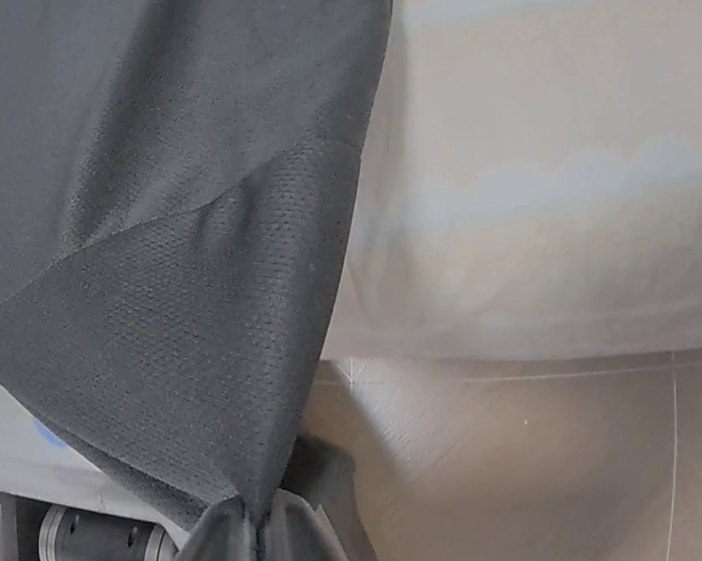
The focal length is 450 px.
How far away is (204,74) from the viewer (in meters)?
0.17

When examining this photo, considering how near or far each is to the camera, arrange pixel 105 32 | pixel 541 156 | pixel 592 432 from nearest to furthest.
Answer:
pixel 541 156 < pixel 105 32 < pixel 592 432

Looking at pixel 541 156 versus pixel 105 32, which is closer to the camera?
pixel 541 156

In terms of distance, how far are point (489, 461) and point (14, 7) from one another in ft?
2.05

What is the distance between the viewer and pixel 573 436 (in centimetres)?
50.7

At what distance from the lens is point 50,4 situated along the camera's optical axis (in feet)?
0.65

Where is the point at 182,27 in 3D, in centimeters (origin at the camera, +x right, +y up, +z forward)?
(-7.1, 11.4, 17.3)

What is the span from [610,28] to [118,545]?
52.4 centimetres

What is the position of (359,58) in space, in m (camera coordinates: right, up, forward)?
(0.006, 0.079, 0.153)

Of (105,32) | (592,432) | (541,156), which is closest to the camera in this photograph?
(541,156)

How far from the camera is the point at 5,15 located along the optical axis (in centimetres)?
20.8

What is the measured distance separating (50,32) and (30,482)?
393 millimetres

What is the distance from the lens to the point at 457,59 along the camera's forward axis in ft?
0.50

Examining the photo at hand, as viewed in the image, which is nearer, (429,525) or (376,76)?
(376,76)

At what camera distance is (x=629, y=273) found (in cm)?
15.6

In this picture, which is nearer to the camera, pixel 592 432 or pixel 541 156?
pixel 541 156

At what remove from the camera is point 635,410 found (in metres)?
0.50

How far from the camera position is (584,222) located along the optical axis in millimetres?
148

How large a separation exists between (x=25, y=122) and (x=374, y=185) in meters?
0.18

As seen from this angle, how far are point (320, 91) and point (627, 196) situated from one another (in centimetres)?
11.0

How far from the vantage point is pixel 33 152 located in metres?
0.18

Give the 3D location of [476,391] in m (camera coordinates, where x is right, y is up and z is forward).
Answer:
(0.151, -0.130, 0.532)

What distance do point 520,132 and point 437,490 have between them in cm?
48.0
